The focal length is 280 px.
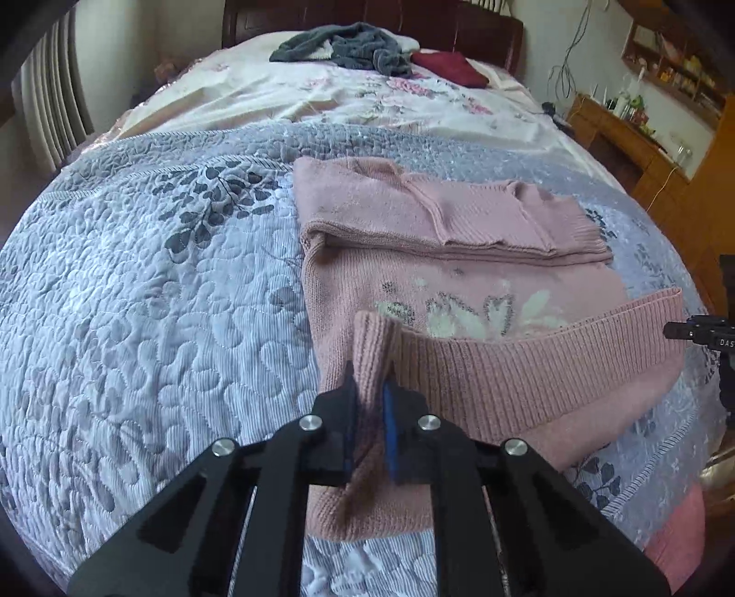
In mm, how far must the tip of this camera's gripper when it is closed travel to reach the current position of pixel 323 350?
70

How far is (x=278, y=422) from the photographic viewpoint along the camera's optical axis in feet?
0.529

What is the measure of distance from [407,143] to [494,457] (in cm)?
54.1

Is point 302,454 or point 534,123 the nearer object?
point 302,454

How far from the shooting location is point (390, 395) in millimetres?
97

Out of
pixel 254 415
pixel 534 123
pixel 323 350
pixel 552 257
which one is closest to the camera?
pixel 254 415

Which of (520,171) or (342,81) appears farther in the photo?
(342,81)

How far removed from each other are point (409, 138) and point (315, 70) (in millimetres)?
538

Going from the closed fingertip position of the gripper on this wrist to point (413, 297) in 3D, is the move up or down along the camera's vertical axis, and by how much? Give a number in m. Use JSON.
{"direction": "up", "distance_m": 0.039}

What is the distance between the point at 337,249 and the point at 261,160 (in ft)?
0.638

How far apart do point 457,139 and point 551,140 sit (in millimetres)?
475

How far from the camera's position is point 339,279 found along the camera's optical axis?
0.791ft

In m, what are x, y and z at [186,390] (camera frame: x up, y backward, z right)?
(-0.060, -0.155, -0.123)

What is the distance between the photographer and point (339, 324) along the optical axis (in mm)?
207

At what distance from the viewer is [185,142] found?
367 millimetres

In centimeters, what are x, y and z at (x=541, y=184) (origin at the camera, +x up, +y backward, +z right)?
(23.9, -45.8, 34.8)

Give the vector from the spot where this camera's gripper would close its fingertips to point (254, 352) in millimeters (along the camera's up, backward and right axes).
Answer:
(-1, -55, -80)

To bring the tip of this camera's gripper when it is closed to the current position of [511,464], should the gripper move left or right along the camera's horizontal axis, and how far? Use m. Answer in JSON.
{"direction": "right", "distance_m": 0.037}

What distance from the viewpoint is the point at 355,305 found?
0.223 meters

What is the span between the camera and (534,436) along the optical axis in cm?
14.8

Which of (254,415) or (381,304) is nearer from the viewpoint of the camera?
(254,415)

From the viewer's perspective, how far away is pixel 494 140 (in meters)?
0.538

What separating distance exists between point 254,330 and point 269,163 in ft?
0.850

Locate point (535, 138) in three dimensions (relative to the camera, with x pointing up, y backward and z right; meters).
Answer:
(0.484, -0.625, 0.493)

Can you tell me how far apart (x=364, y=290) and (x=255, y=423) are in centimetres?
13.5

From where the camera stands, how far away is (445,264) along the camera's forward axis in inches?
11.21

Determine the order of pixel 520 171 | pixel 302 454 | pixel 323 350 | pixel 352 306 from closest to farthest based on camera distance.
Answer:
pixel 302 454, pixel 323 350, pixel 352 306, pixel 520 171
